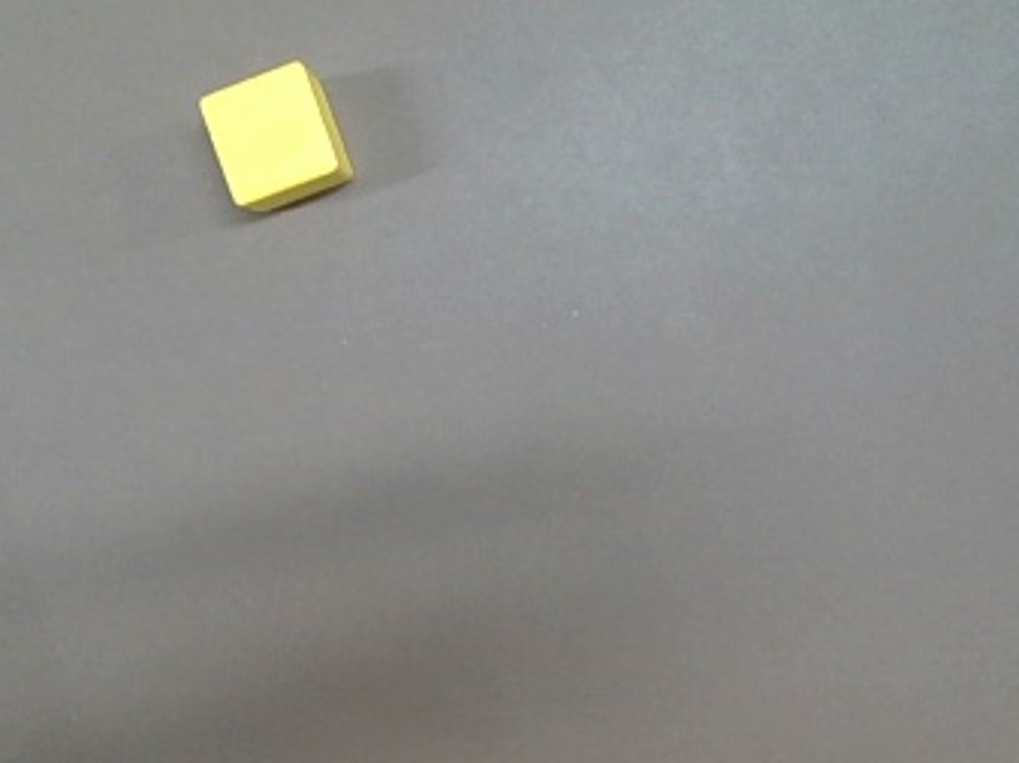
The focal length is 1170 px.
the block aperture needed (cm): 5.8
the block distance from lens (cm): 51.6
